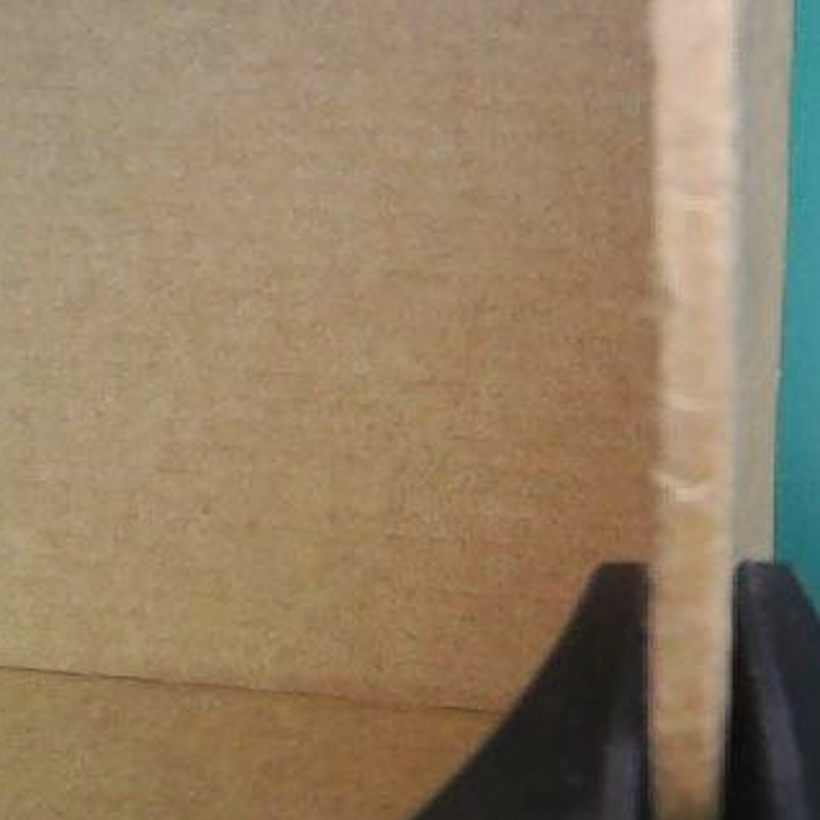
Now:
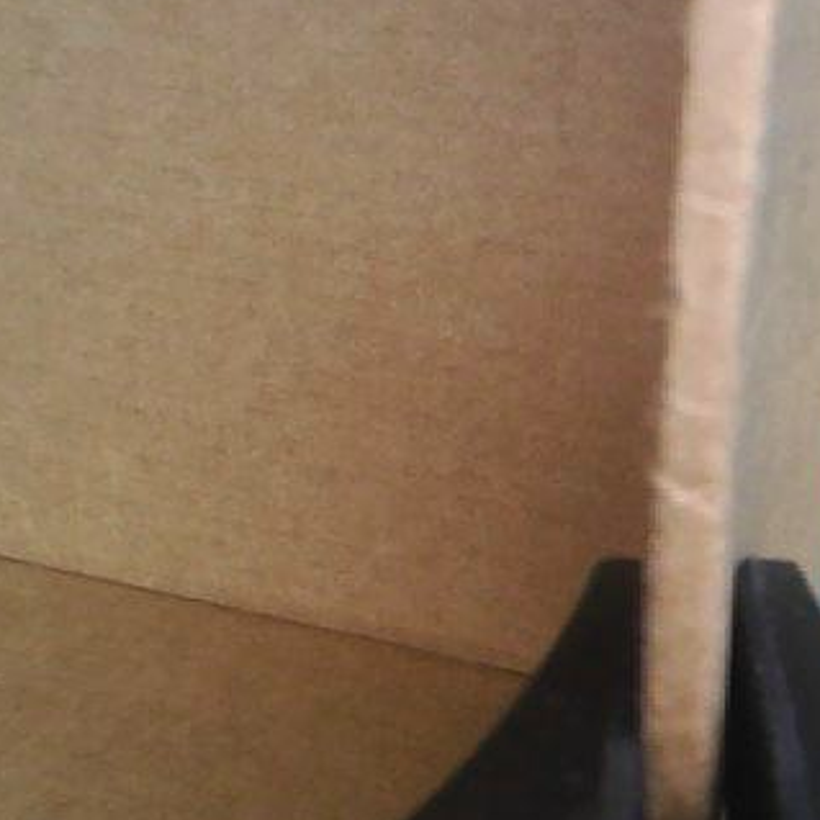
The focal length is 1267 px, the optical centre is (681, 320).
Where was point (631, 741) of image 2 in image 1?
on the gripper
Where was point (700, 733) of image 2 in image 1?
moved
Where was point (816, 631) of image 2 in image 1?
on the gripper
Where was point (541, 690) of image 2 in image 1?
on the gripper
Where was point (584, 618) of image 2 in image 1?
on the gripper
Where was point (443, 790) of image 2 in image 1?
on the gripper
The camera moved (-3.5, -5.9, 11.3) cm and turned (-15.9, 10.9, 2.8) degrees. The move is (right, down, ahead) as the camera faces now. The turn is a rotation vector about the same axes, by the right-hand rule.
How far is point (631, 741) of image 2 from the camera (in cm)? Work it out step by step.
In image 1: it moves with the camera, so can't triangulate
Estimated depth ~ 8.7 cm
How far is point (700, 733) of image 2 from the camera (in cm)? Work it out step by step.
In image 1: it moved, so can't triangulate
Estimated depth ~ 9.8 cm
